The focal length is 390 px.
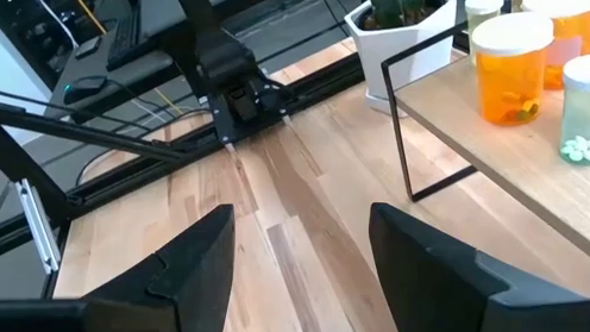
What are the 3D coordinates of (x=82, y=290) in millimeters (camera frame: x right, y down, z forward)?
(-286, 168, 505)

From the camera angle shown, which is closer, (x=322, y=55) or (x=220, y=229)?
(x=220, y=229)

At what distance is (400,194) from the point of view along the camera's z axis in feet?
1.519

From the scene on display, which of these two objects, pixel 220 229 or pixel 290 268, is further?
pixel 290 268

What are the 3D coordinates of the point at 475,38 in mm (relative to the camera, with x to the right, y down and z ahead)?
(119, -84, 258)

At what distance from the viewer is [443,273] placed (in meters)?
0.071

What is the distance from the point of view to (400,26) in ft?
1.627

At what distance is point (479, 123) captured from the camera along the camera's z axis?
0.962 feet

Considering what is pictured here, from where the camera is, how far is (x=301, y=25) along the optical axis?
3.177 m

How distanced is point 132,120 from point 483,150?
2.528ft

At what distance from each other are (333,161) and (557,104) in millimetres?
295

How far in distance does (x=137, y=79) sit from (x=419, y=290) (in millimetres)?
948

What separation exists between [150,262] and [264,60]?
295.6 centimetres

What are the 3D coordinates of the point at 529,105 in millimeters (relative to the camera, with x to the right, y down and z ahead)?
(160, -42, 271)

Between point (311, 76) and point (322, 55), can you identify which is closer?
point (311, 76)

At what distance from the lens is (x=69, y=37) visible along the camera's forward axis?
316.7cm

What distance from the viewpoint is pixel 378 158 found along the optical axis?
20.40 inches

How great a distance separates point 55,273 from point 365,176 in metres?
0.473

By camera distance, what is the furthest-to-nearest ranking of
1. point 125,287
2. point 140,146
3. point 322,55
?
point 322,55 → point 140,146 → point 125,287

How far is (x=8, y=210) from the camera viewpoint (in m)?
2.457

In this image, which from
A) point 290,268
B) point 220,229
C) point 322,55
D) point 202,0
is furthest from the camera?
point 322,55

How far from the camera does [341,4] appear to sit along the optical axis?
10.546ft

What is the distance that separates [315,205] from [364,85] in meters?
0.270
